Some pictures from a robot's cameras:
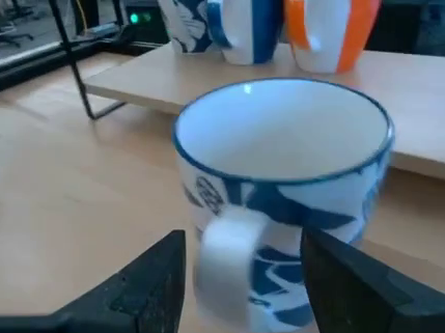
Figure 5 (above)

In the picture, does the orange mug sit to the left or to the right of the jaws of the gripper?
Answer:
right
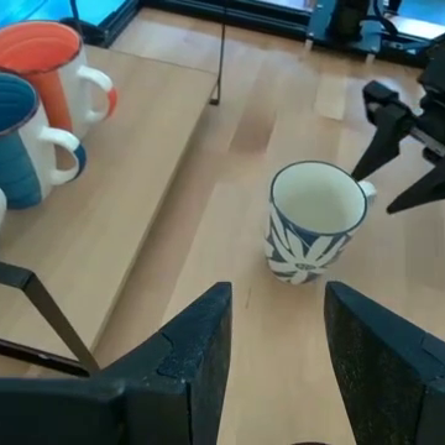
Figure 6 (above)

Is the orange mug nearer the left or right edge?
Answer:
left
